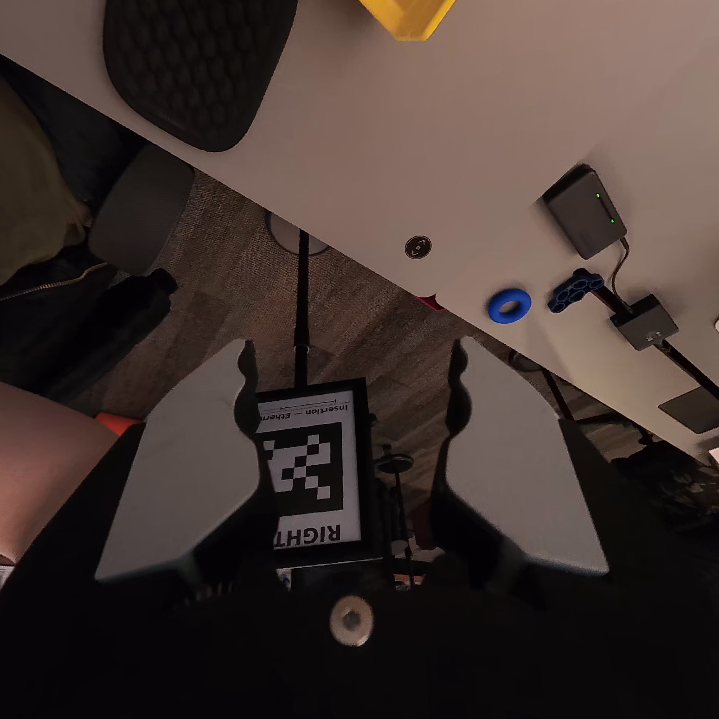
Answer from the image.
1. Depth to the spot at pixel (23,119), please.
438 mm.
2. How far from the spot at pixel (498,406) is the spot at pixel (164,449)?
79 mm.
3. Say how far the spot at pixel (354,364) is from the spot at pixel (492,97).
1419 mm.
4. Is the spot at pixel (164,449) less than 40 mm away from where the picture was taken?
No.
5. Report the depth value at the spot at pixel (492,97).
373 mm.
